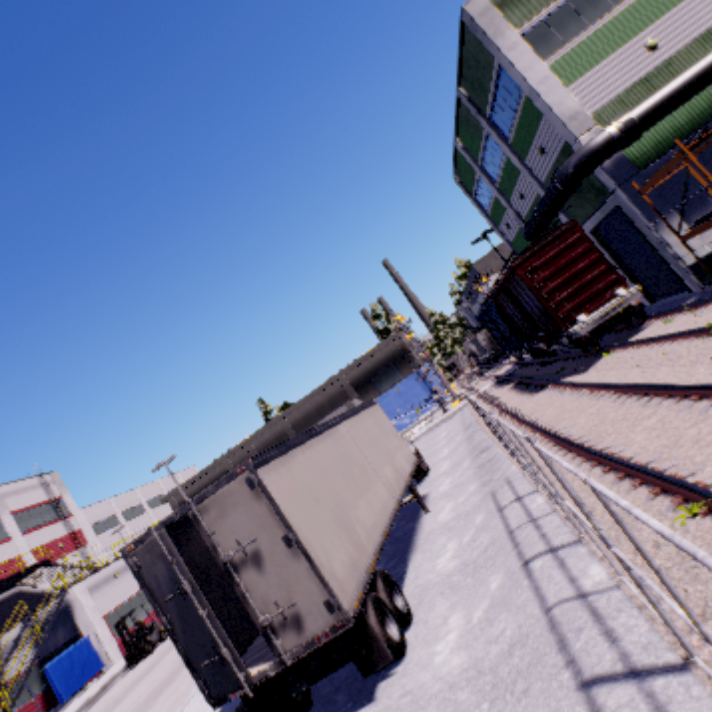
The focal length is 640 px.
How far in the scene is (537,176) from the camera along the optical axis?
34199 mm

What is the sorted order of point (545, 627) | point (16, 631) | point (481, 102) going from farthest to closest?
point (16, 631) → point (481, 102) → point (545, 627)

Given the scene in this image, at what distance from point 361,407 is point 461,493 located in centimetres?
406

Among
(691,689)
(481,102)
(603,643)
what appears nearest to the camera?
(691,689)

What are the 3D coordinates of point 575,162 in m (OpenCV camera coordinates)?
(8.38, -7.64, 25.69)

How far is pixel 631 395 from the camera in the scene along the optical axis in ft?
51.8

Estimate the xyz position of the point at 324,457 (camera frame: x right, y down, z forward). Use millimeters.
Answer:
(-770, 2141, 13804)

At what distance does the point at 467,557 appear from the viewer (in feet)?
45.5

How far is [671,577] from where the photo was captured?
703 centimetres

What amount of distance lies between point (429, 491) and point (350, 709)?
15.1 m

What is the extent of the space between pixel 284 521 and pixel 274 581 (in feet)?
3.07

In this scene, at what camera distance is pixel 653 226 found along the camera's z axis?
25910mm

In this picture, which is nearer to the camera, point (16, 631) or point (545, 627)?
point (545, 627)

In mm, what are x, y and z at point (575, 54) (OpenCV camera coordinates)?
(8766, -12358, 26572)

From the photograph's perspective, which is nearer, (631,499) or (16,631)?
(631,499)

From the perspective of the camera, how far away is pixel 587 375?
78.8 ft

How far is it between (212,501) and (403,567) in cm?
791

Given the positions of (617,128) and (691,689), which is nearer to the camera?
(691,689)

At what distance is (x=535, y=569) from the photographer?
10.00 meters

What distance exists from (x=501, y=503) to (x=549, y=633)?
7.18 meters

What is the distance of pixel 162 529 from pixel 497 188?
3756cm

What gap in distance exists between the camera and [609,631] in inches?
277

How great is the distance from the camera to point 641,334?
24.7 metres
